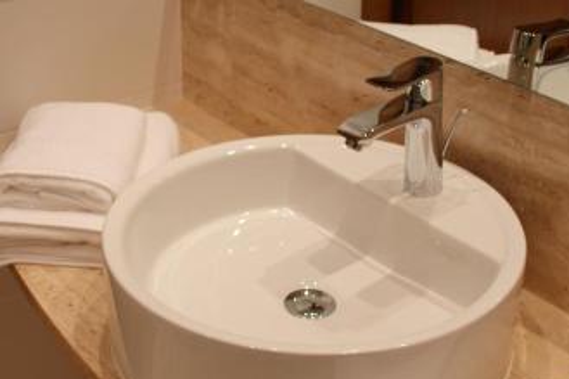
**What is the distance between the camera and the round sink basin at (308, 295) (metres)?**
1.59 meters

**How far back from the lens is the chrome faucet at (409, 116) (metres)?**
1.52 meters

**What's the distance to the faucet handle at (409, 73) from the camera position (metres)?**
1.52 meters

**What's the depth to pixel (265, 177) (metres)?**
1.69 meters

